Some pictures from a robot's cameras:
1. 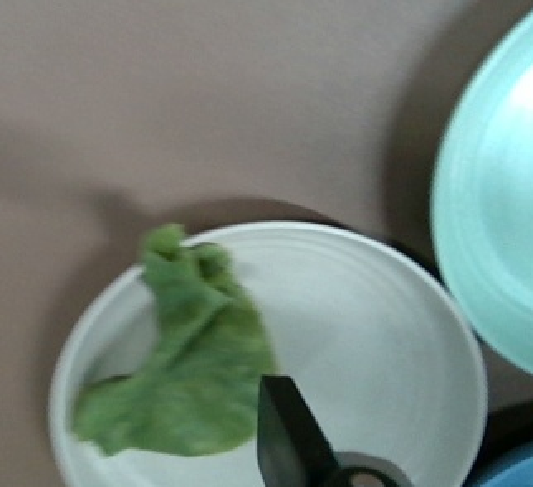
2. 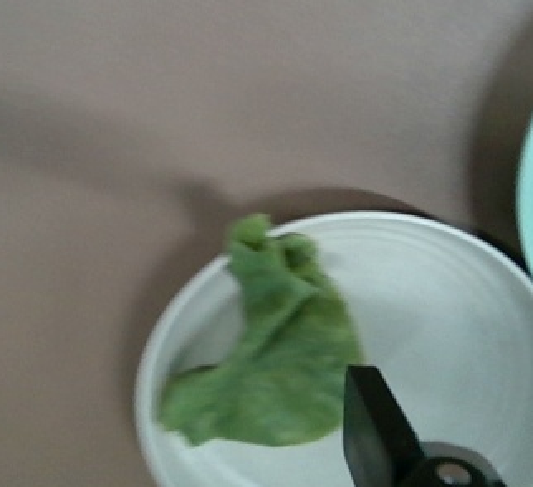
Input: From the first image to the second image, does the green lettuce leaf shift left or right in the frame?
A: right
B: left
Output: A
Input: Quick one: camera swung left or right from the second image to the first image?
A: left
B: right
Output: B
